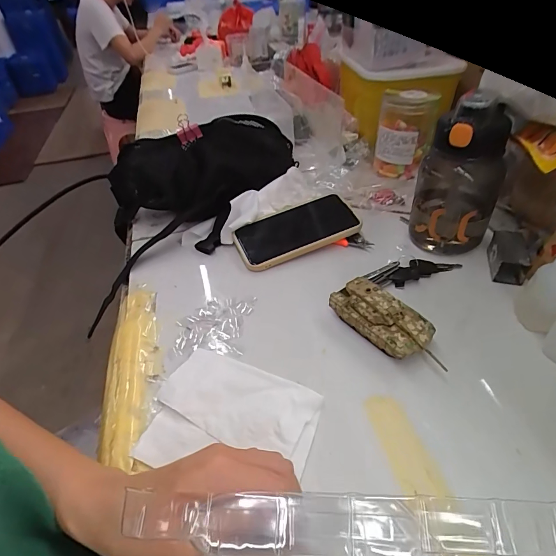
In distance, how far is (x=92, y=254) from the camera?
57.35 inches

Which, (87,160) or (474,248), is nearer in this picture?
(474,248)

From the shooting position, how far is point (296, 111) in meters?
0.78

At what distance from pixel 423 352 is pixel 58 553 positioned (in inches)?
11.75

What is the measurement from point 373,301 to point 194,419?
0.19 m

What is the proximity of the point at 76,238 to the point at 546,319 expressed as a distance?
1544 millimetres

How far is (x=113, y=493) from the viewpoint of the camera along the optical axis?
8.78 inches

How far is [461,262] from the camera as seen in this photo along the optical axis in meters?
0.43

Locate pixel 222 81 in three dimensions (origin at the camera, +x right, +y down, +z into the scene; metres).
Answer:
(-0.165, -0.578, 1.068)

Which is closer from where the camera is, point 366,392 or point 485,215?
point 366,392

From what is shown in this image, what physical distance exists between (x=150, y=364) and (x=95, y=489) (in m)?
0.13

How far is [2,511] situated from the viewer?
0.18m

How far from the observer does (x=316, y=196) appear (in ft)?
1.68

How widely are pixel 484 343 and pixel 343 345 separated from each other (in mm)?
133

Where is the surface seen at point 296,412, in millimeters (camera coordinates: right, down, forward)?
(16, 112, 300)

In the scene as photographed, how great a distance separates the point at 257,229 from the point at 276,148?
5.99 inches

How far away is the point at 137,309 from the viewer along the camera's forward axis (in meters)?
0.41

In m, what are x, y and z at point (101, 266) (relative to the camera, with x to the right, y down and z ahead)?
(-0.715, -0.045, 1.469)

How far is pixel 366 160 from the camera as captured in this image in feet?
2.04

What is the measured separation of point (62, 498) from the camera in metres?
0.22

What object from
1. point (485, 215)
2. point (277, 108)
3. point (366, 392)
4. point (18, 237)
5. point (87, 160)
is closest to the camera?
point (366, 392)

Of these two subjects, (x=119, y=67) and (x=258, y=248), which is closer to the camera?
(x=258, y=248)

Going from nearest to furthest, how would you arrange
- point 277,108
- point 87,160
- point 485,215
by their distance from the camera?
point 485,215 < point 277,108 < point 87,160
